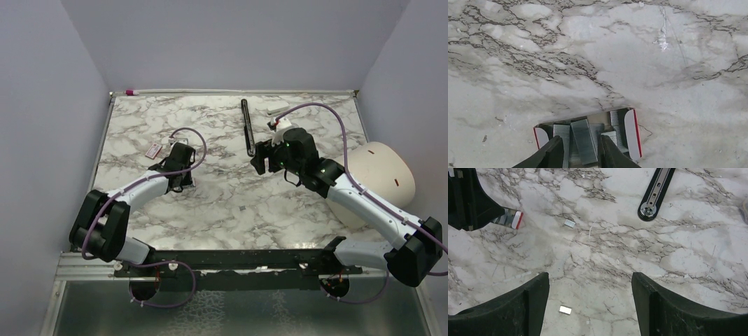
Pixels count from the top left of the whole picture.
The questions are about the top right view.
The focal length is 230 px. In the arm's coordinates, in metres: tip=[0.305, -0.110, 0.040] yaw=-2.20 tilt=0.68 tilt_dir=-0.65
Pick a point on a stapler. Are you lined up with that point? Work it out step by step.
Stapler: pixel (632, 135)
Going straight down, the gripper lands at: (580, 131)
Offset right in the picture ≈ 0.038 m
Offset up in the picture ≈ -0.005 m
Picture right, in the arm's axes = (cos(yaw), sin(yaw)) = (cos(-2.20), sin(-2.20)) = (-0.589, -0.808)
Picture up, in the arm's axes = (-sin(yaw), cos(yaw)) = (0.808, -0.589)
Move = offset right × picture right + offset up × picture up = 0.038 × (-0.589, -0.808) + (-0.005) × (0.808, -0.589) = (-0.026, -0.028) m
Goal = tip + move = (0.305, -0.110) + (-0.026, -0.028) = (0.279, -0.138) m
Length of the move = √((-0.026)² + (-0.028)²) = 0.038 m
Lined up (within 0.02 m)? 0.038 ≥ 0.02, so no
